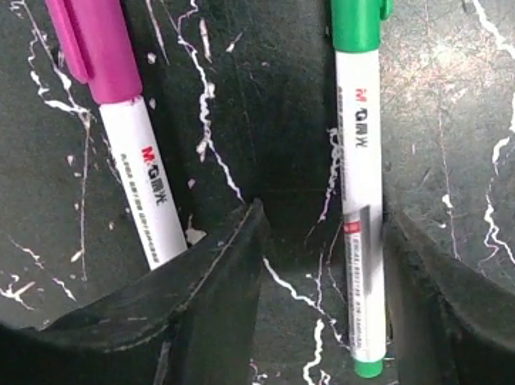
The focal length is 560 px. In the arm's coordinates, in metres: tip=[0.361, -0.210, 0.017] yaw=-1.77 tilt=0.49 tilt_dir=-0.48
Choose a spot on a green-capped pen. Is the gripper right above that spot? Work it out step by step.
Green-capped pen: at (357, 87)
Where the gripper would land: (319, 211)
Gap right in the picture ≈ 0.009 m
Gap up in the picture ≈ 0.037 m
Picture right, in the arm's axes = (cos(yaw), sin(yaw)) = (cos(-1.77), sin(-1.77)) = (-0.198, -0.980)
Picture up, in the arm's axes = (-sin(yaw), cos(yaw)) = (0.980, -0.198)
Move = gap right * picture right + gap up * picture up = 0.009 * (-0.198, -0.980) + 0.037 * (0.980, -0.198) = (0.034, -0.016) m
Target = tip + move = (0.361, -0.210) + (0.034, -0.016) = (0.395, -0.226) m
Length of the move = sqrt(0.034^2 + (-0.016)^2) = 0.038 m
Lined up (within 0.02 m)? 0.038 >= 0.02, so no
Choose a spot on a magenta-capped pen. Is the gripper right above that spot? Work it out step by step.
Magenta-capped pen: at (103, 73)
Where the gripper would land: (319, 211)
Gap right in the picture ≈ -0.048 m
Gap up in the picture ≈ 0.043 m
Picture right, in the arm's axes = (cos(yaw), sin(yaw)) = (cos(-1.77), sin(-1.77)) = (-0.198, -0.980)
Picture up, in the arm's axes = (-sin(yaw), cos(yaw)) = (0.980, -0.198)
Move = gap right * picture right + gap up * picture up = -0.048 * (-0.198, -0.980) + 0.043 * (0.980, -0.198) = (0.052, 0.039) m
Target = tip + move = (0.361, -0.210) + (0.052, 0.039) = (0.413, -0.171) m
Length of the move = sqrt(0.052^2 + 0.039^2) = 0.065 m
Lined up (within 0.02 m)? 0.065 >= 0.02, so no
